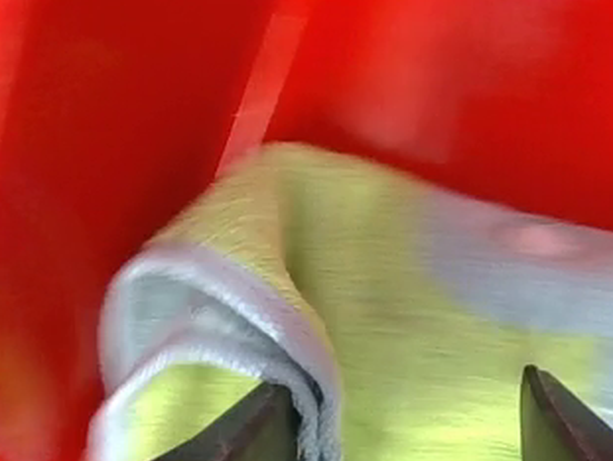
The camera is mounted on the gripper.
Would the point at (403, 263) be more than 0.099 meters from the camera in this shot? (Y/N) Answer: Y
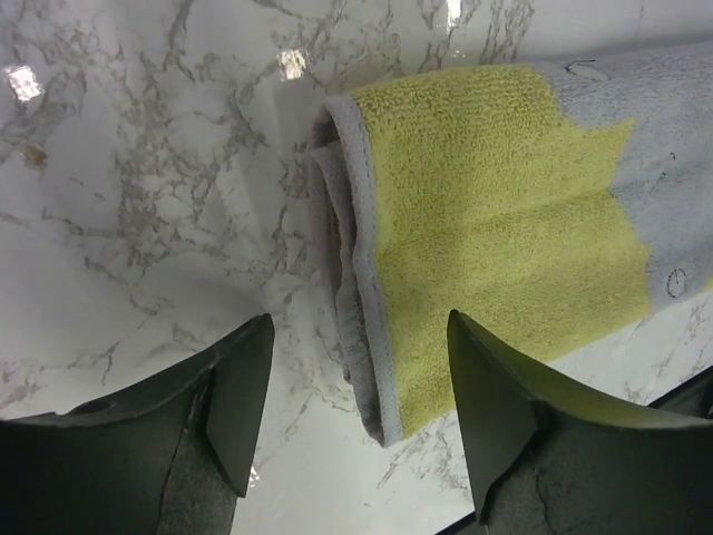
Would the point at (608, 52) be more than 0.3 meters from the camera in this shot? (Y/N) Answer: N
